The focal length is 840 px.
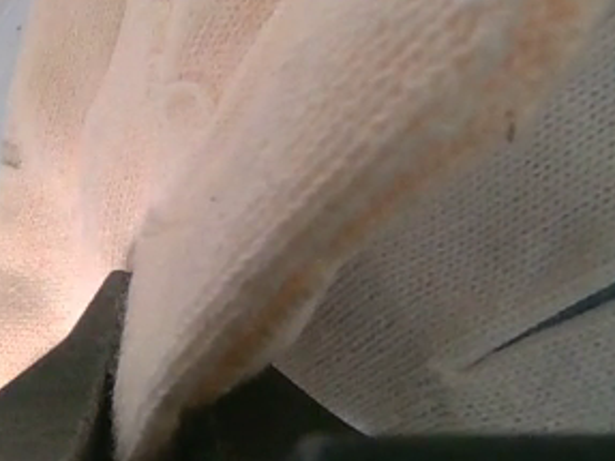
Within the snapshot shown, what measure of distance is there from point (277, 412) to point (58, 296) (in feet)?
0.302

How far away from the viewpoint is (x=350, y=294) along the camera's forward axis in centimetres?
13.4

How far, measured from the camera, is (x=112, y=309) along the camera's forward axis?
12.0 cm

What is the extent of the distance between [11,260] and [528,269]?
10.5cm

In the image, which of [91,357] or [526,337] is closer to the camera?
[91,357]

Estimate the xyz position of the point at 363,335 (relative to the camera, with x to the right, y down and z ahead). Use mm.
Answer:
(8, 16, 135)

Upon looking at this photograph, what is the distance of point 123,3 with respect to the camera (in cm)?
15.5

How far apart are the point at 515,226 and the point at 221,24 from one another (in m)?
0.051

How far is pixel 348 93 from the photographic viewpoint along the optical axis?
83 mm

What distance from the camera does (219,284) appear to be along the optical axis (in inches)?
3.46

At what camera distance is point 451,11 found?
0.258 feet

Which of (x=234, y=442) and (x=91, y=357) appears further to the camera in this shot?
(x=91, y=357)

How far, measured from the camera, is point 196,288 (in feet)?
0.294

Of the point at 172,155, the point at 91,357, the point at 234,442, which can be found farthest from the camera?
the point at 172,155

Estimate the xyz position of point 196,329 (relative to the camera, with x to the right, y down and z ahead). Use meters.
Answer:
(-0.012, 0.010, 0.088)

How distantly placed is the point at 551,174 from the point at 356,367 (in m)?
0.042

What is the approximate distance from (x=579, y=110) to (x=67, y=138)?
0.318 ft

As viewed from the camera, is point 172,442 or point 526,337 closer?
point 172,442

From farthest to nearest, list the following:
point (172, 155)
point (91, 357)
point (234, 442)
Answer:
1. point (172, 155)
2. point (91, 357)
3. point (234, 442)

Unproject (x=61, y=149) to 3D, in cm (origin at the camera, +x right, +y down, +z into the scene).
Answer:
(-5.0, -1.7, 16.7)

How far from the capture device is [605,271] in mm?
121

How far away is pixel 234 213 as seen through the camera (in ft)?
0.293
